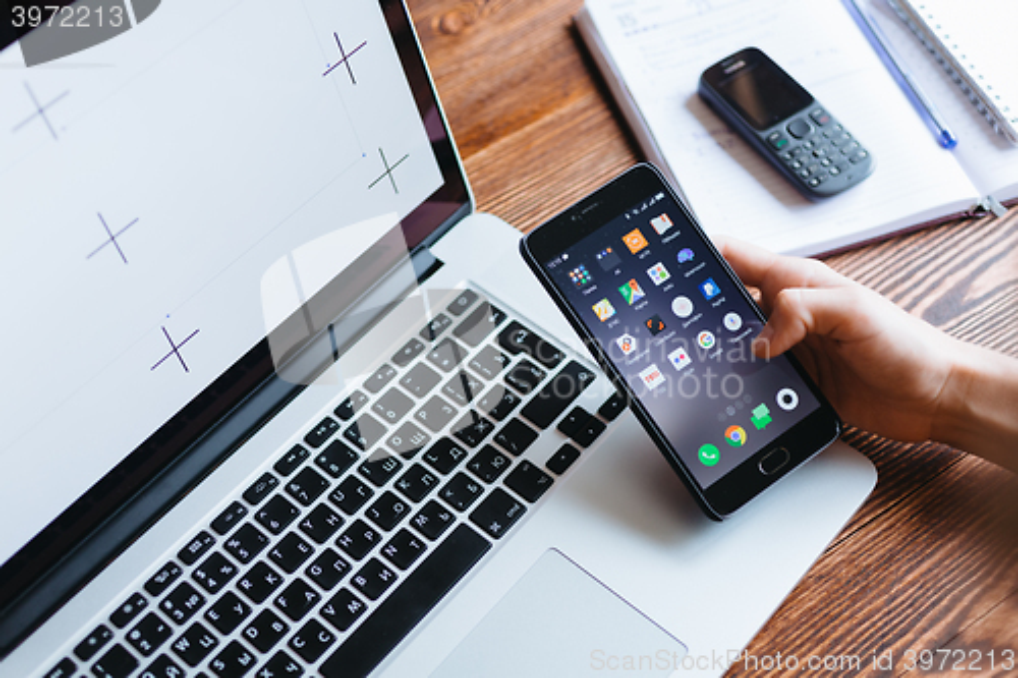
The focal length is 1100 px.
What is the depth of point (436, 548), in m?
0.446
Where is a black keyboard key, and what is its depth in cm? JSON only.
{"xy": [558, 393], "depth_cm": 47.6}
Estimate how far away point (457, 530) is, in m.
0.450
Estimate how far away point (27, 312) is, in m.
0.388
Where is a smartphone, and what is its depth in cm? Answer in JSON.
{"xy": [681, 341], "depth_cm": 46.5}
